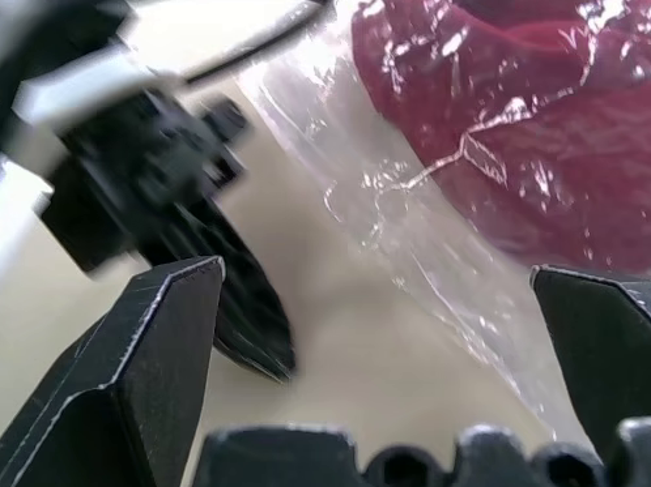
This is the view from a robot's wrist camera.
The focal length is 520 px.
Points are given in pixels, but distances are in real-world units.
est. distance the point at (569, 277) to the point at (590, 256) = 0.075 meters
the point at (333, 253) depth (from camera) = 0.189 meters
the point at (140, 132) camera range = 0.150 meters
measured distance the point at (160, 351) to the point at (140, 132) = 0.098 meters
the point at (590, 256) distance from viewpoint = 0.153 meters
depth of the point at (618, 391) = 0.073 meters
depth at the point at (569, 277) = 0.089 meters
